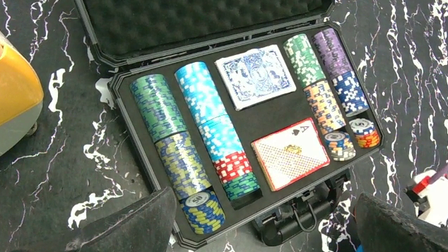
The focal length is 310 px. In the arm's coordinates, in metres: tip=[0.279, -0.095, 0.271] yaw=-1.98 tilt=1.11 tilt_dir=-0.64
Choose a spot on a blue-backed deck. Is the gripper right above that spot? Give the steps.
Blue-backed deck: pixel (256, 75)
Spot straight below the gripper: (189, 207)
Offset right in the image: about 0.074 m
Offset up in the image: about 0.164 m
Image right, in the arm's axes = (cos(yaw), sin(yaw)) = (cos(-1.98), sin(-1.98)) = (-0.398, -0.917)
Image up, in the arm's axes = (-sin(yaw), cos(yaw)) = (0.917, -0.398)
Move = offset right * image right + offset up * image up = 0.074 * (-0.398, -0.917) + 0.164 * (0.917, -0.398) = (0.121, -0.133) m
Target = tip + move = (0.279, -0.095) + (0.121, -0.133) = (0.400, -0.228) m
Distance to move = sqrt(0.121^2 + (-0.133)^2) = 0.180 m
Lined up (within 0.02 m)? 0.180 >= 0.02, so no
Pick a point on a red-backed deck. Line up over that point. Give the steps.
Red-backed deck: pixel (289, 153)
Spot straight below the gripper: (189, 207)
Offset right in the image: about 0.119 m
Offset up in the image: about 0.068 m
Image right, in the arm's axes = (cos(yaw), sin(yaw)) = (cos(-1.98), sin(-1.98)) = (-0.398, -0.917)
Image up, in the arm's axes = (-sin(yaw), cos(yaw)) = (0.917, -0.398)
Move = offset right * image right + offset up * image up = 0.119 * (-0.398, -0.917) + 0.068 * (0.917, -0.398) = (0.015, -0.136) m
Target = tip + move = (0.279, -0.095) + (0.015, -0.136) = (0.294, -0.231) m
Distance to move = sqrt(0.015^2 + (-0.136)^2) = 0.137 m
Already lined up (within 0.02 m)? 0.137 >= 0.02, so no
